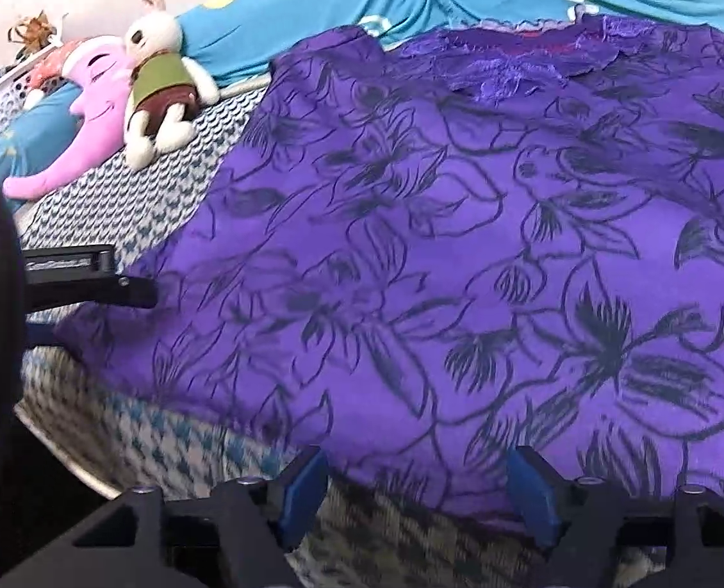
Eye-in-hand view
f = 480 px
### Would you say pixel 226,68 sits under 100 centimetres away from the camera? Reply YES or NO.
YES

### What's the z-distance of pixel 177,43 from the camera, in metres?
around 0.690 metres

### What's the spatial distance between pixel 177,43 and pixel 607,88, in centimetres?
around 68.1 centimetres

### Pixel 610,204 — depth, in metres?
around 0.200 metres

